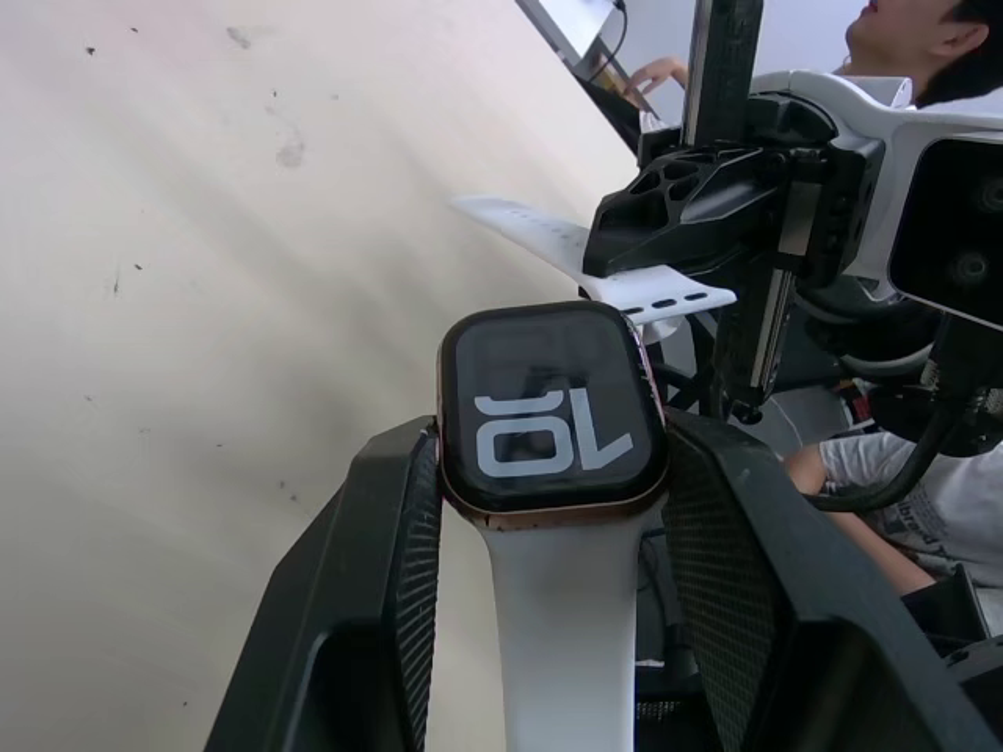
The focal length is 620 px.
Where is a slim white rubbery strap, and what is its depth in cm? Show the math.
Position in the image: (566, 580)
Edges: (501, 647), (633, 633)
Size in pixels = √((633 − 501)² + (647 − 633)²) = 133 px
Actual size ≈ 2.1 cm
Depth = focal length × actual size ÷ size in pixels = 620 × 2.1 ÷ 133 = 9.8 cm
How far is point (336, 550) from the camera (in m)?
0.06
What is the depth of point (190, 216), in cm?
17.4
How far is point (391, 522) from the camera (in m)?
0.07
